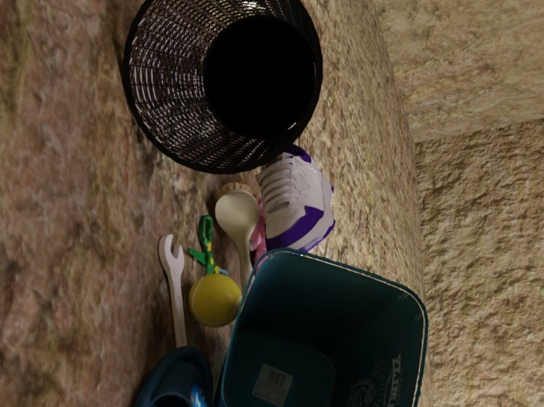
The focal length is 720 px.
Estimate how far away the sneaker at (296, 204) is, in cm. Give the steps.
Edges: (295, 145), (296, 250)
Real span across the view ≈ 14.5 cm
Span in the image = sqrt((296 - 295)^2 + (250 - 145)^2) = 105 px
Distance from the camera = focal length * real span / span in the image = 720 * 14.5 / 105 = 99.4 cm
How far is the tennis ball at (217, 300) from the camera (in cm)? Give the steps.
Edges: (214, 273), (214, 327)
Real span across the view ≈ 6.5 cm
Span in the image = 327 - 273 = 54 px
Distance from the camera = focal length * real span / span in the image = 720 * 6.5 / 54 = 86.7 cm
